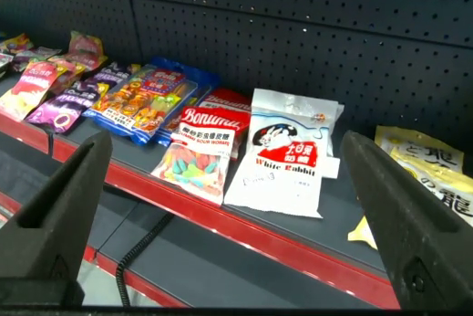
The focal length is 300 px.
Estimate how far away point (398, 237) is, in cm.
8.9
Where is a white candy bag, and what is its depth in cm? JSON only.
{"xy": [285, 152], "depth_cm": 47.3}
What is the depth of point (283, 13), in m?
0.520
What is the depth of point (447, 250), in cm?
7.2
